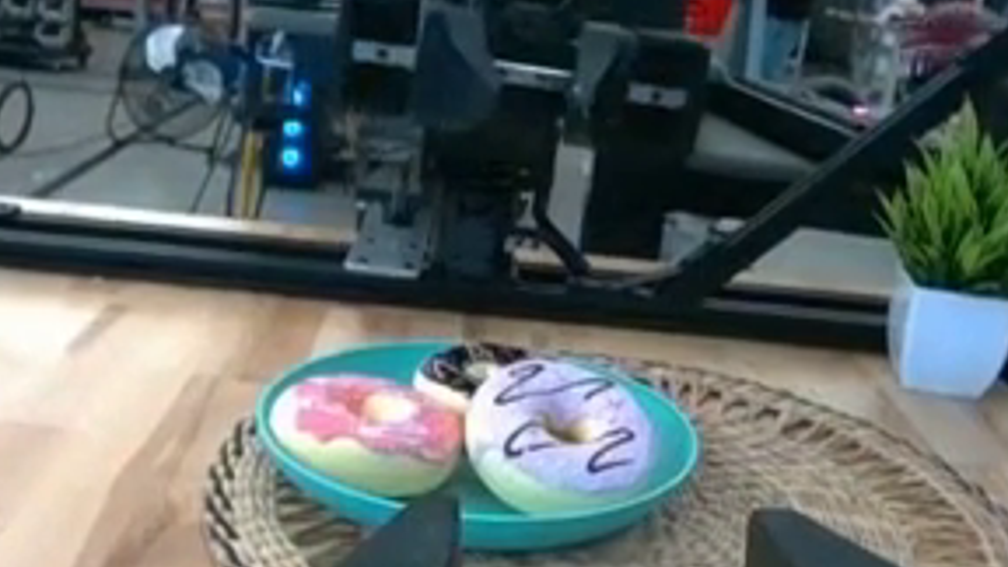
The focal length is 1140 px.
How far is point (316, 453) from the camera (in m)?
0.430
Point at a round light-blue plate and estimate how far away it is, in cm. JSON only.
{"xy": [502, 530], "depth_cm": 39.0}
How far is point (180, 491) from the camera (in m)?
0.419
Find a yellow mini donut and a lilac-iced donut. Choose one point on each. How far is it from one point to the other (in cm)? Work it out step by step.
Yellow mini donut: pixel (355, 425), depth ≈ 44.7 cm
Lilac-iced donut: pixel (558, 418), depth ≈ 45.4 cm
Offset across the image ≈ 8.0 cm
Depth offset = 45.4 − 44.7 = 0.7 cm
Straight-line distance = √(offset across the image² + depth offset²) = √(8.0² + 0.7²) = 8.0 cm
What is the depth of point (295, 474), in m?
0.413
